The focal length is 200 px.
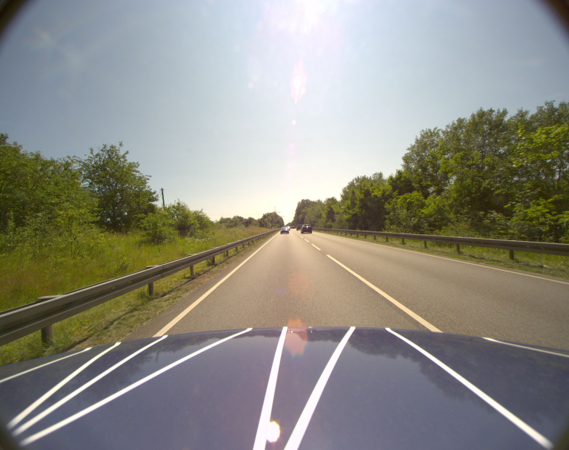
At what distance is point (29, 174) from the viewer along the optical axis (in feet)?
29.0

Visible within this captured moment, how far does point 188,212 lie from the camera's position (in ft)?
50.2

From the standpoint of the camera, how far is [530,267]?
596 centimetres

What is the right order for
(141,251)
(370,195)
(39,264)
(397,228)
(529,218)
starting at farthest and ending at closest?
(370,195), (397,228), (529,218), (141,251), (39,264)

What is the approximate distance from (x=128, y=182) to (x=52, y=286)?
15.3m

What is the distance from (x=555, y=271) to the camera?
5.51 m

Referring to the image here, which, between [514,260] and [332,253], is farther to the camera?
[332,253]

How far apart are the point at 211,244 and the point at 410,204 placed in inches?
678

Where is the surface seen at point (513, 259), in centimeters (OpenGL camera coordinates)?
(748, -104, -656)

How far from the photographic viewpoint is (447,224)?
50.6 feet

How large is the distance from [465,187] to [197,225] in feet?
76.0

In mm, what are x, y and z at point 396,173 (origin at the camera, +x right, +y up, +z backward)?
(14274, 6881, -25679)

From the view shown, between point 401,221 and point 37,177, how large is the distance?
938 inches

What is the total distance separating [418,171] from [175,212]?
32.2 metres

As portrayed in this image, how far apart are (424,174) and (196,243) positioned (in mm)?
26928

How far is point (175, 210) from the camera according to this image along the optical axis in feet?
53.5

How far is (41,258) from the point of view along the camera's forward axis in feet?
20.3

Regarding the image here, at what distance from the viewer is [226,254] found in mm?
10529

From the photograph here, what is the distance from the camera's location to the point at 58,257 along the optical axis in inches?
250

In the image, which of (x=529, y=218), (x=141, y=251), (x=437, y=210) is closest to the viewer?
(x=141, y=251)

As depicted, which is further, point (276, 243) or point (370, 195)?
point (370, 195)

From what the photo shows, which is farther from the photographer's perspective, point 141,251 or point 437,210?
point 437,210

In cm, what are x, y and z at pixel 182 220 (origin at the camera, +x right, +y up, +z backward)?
(-787, 50, -1524)
